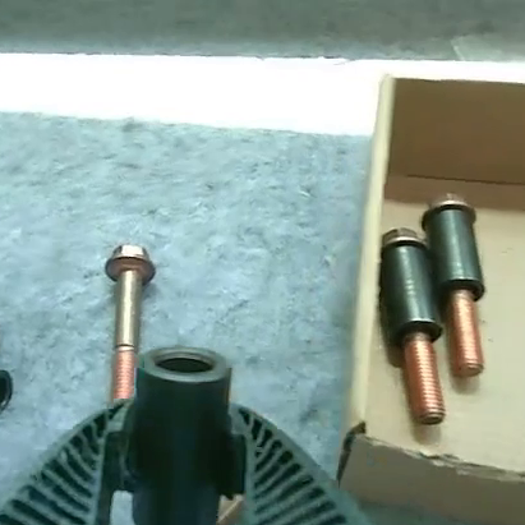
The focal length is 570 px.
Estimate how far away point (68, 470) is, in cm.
10.1
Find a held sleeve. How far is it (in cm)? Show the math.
Position in the image: (183, 383)
Opposite edges: (127, 449), (232, 438)
Size in pixels = √((232 - 127)² + (449 - 438)²) = 106 px
Actual size ≈ 2.1 cm
Distance = focal length · actual size / size in pixels = 570 · 2.1 / 106 = 11.3 cm
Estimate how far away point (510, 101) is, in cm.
22.3
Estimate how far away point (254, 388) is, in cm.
20.8
